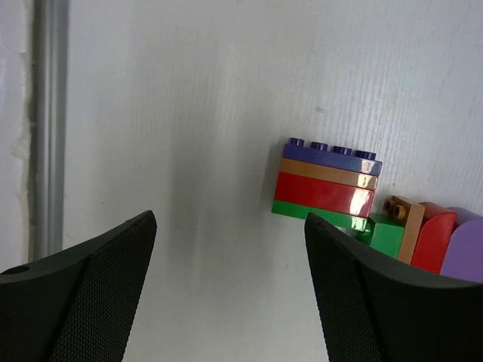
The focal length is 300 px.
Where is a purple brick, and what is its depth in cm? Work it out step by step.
Position in the image: (303, 154)
Endpoints: (284, 149), (380, 168)
Span in the image = sqrt((380 - 284)^2 + (168 - 149)^2) = 98 px
Physical span ≈ 6.3 cm
Distance from the camera = focal length * physical span / span in the image = 300 * 6.3 / 98 = 19.3 cm
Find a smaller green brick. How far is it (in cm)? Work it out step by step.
Position in the image: (287, 209)
Endpoints: (273, 206), (365, 225)
Span in the image = sqrt((365 - 273)^2 + (225 - 206)^2) = 94 px
Physical span ≈ 6.3 cm
Distance from the camera = focal length * physical span / span in the image = 300 * 6.3 / 94 = 20.1 cm
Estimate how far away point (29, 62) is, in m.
0.24
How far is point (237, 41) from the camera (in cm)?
21.8
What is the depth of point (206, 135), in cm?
23.1
